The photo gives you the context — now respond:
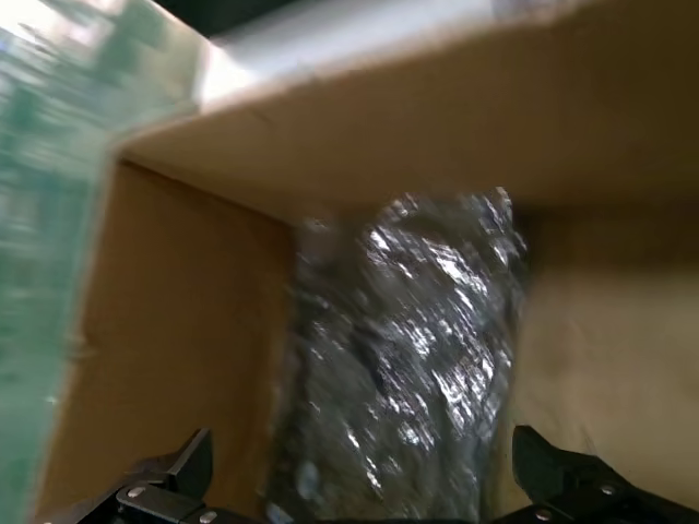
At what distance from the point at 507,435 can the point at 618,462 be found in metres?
0.05

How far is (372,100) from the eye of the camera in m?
0.15

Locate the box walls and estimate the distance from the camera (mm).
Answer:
(612, 120), 141 mm

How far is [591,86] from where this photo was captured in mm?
125

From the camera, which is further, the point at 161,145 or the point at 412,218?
the point at 412,218

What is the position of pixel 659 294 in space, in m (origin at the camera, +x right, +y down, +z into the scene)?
(0.145, 0.016, 0.196)

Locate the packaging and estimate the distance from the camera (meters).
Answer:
[405, 361], 0.249 meters

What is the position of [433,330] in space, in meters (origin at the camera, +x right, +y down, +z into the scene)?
(0.049, 0.040, 0.245)

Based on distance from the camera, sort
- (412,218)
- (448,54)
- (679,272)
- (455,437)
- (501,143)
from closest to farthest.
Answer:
(448,54)
(501,143)
(679,272)
(455,437)
(412,218)

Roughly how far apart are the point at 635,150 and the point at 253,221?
22.9cm

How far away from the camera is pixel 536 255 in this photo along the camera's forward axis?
9.17 inches

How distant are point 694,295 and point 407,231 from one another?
142 millimetres

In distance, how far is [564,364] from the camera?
0.696 ft

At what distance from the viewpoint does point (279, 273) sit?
32.6 cm

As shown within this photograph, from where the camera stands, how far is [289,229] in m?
0.33

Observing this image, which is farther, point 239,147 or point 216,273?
point 216,273

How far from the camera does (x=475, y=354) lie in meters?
0.23

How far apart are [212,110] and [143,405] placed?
6.79 inches

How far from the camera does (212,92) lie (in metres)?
0.47
